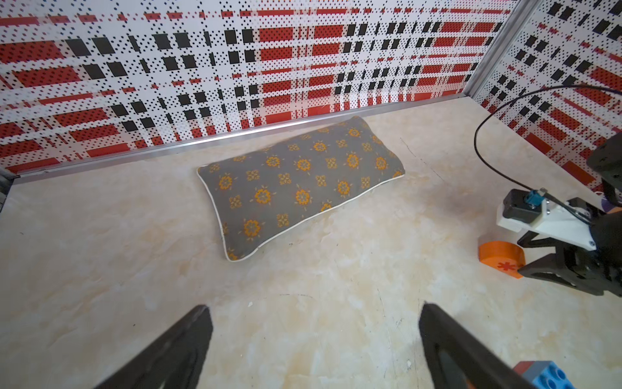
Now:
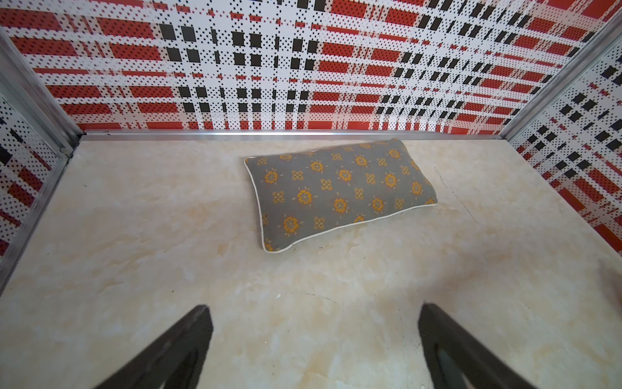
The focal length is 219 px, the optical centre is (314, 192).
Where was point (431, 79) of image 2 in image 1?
[382, 48]
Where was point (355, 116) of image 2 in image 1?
[313, 101]
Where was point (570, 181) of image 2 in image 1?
[534, 125]
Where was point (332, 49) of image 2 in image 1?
[270, 35]
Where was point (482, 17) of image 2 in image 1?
out of view
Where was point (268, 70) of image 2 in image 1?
[206, 70]
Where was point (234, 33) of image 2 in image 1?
[156, 36]
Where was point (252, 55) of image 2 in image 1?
[183, 57]
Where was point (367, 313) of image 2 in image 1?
[345, 300]
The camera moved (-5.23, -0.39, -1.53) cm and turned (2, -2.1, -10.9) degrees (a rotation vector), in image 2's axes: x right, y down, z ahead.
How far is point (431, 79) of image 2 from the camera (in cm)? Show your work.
Same point in image 1: (382, 48)
Lens distortion: small, but non-square pixels can throw off triangulation
Depth ≈ 56.5 cm
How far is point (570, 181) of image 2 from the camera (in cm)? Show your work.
Same point in image 1: (534, 125)
Lens distortion: small
Corrected for the turn = (534, 125) rotated by (-2, 2.1, 10.9) degrees = (558, 176)
Parallax in x = 558 - 570 = -12 px
Pixels from centre = 558 - 314 = 244 px
Depth = (focal length * move right - pixels from centre * move ahead) / parallax = (219 * (-5.23) - 244 * (-1.53)) / (-12) = (-1145.37 - (-373.32)) / (-12) = -772.05 / (-12) = 64.3 cm
